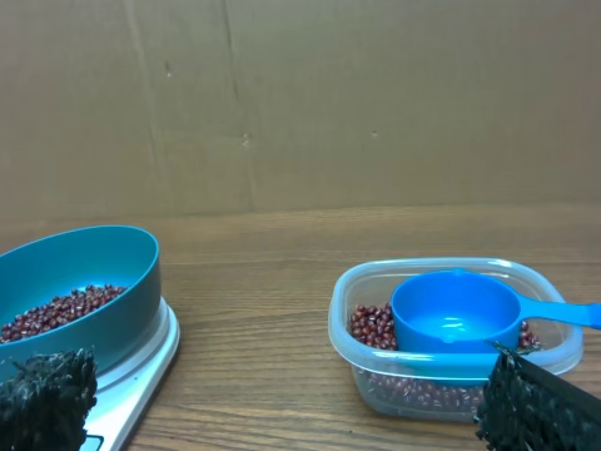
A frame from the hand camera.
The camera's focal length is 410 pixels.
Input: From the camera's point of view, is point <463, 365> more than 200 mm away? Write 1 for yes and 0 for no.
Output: 1
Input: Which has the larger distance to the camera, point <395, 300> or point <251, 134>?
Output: Point <251, 134>.
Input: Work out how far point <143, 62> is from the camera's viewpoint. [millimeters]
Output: 579 mm.
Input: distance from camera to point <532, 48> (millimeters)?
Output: 511 mm.
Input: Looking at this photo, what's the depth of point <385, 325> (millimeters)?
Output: 319 mm.
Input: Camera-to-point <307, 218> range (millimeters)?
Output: 612 mm.
